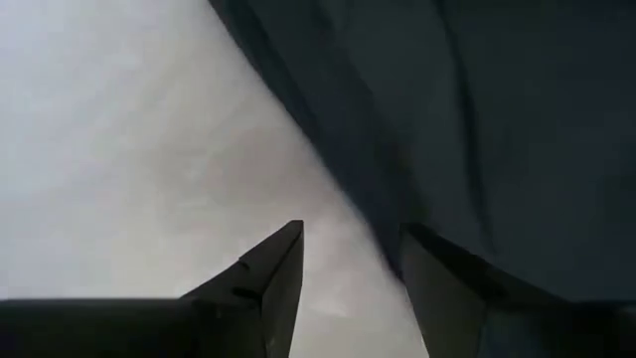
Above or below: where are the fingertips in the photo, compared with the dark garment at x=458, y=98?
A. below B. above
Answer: A
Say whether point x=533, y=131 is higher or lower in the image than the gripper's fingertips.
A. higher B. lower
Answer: A
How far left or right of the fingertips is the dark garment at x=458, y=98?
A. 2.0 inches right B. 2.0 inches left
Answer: A
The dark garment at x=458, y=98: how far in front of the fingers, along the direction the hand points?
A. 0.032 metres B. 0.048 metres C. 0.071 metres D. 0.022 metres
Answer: B
